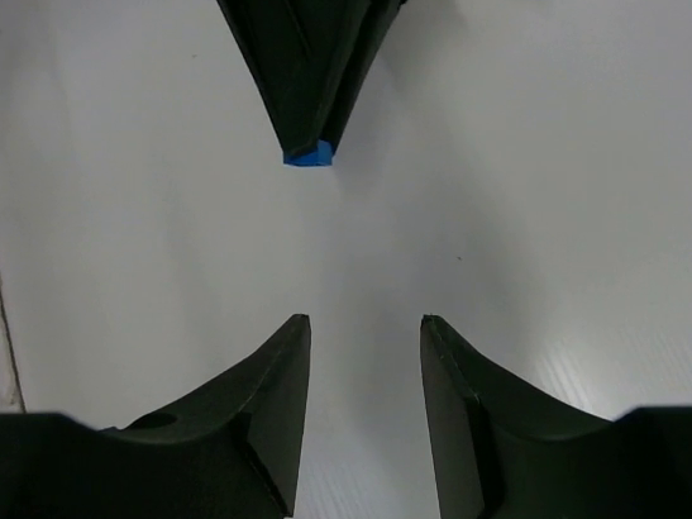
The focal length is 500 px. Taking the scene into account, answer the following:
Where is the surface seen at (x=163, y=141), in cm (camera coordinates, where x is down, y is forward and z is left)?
(-8.5, 36.2, 13.0)

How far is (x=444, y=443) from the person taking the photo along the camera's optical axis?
0.108 meters

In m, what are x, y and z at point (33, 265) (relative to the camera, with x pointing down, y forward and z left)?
(0.004, 0.378, 0.231)

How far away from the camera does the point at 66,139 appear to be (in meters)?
0.390

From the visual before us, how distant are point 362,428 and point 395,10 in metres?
0.217

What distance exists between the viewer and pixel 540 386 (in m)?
0.261

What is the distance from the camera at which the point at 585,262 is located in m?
0.264

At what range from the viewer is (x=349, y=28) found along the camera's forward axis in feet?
0.601

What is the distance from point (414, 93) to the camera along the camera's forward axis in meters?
0.310

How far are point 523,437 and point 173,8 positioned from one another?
414 mm

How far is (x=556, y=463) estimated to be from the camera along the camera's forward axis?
4.5 cm

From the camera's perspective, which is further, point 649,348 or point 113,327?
point 113,327

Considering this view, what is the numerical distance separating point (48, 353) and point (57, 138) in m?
0.163

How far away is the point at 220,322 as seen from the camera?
0.324 meters

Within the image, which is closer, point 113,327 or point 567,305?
point 567,305

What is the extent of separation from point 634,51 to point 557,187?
0.092 meters

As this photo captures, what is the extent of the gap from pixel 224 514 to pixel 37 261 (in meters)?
0.378

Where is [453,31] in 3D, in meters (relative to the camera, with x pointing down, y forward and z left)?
(-0.145, 0.310, -0.068)

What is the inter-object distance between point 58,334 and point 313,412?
0.198m

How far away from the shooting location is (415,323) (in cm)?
28.6

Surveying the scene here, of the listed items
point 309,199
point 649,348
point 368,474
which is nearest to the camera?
point 649,348

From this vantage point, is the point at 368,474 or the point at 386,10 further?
the point at 368,474

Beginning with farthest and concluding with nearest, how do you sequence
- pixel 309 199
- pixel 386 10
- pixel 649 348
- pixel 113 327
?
pixel 113 327
pixel 309 199
pixel 649 348
pixel 386 10
